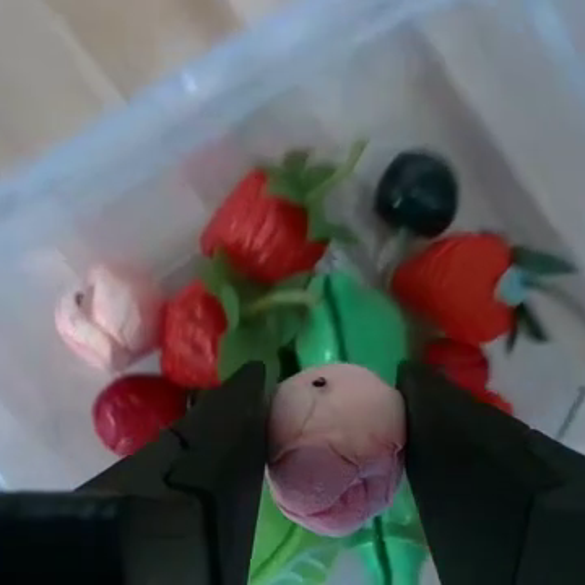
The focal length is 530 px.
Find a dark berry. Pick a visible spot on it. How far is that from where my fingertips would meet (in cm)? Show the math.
Where the fingertips would meet: pixel (342, 389), depth ≈ 11.0 cm
Dark berry: pixel (418, 189), depth ≈ 14.4 cm
Ahead = object depth − fingertip depth = 14.4 − 11.0 = 3.4 cm
Right of the fingertips ≈ 2.4 cm
Down from the fingertips ≈ -4.9 cm
Total distance = √(ahead² + right² + down²) = √(3.4² + 2.4² + (-4.9)²) = 6.4 cm
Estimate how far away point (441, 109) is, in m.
0.161
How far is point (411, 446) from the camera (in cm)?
9.5
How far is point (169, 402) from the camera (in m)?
0.144
